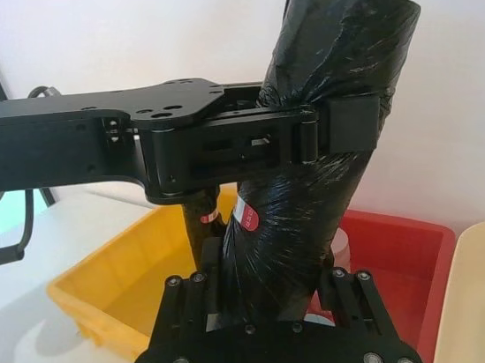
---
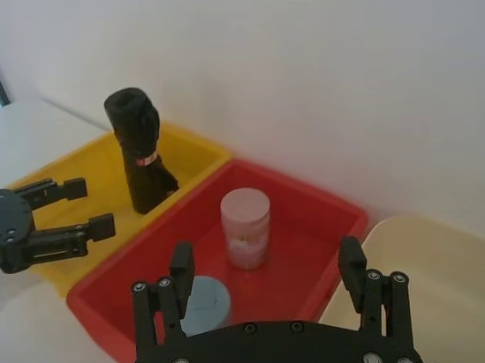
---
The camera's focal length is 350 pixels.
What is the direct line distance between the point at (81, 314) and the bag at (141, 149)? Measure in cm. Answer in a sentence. It's about 17.7 centimetres.
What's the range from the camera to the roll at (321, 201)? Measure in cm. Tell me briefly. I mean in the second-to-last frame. 13.7 centimetres or so.
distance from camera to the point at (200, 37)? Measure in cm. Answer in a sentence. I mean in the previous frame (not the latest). It's roughly 42.1 centimetres from the lens.
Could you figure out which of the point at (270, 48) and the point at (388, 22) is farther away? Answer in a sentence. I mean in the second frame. It's the point at (270, 48).
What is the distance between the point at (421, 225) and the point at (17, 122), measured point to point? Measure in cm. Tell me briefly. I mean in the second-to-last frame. Around 35.5 centimetres, point to point.
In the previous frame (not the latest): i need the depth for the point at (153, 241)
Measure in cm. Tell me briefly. Depth: 47.4 centimetres.
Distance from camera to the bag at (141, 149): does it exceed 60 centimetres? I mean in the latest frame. no
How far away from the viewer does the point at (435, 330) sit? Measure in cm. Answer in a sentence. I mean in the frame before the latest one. The camera is 23.8 centimetres from the point at (435, 330).
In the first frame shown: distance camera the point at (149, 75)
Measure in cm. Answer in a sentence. I'd say 49.7 centimetres.
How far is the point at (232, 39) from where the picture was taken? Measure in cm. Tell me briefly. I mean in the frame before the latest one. Estimated at 39.8 centimetres.
